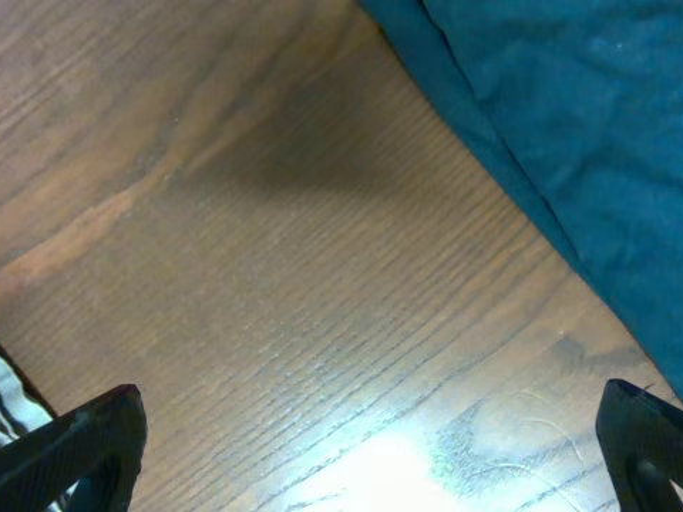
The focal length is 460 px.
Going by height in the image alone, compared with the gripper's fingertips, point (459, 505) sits lower.
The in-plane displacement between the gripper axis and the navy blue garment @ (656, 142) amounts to 5.6 inches right and 1.1 inches up.
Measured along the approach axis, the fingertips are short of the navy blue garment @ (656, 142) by 6.3 inches.
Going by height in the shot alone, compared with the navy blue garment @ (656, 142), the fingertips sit lower.
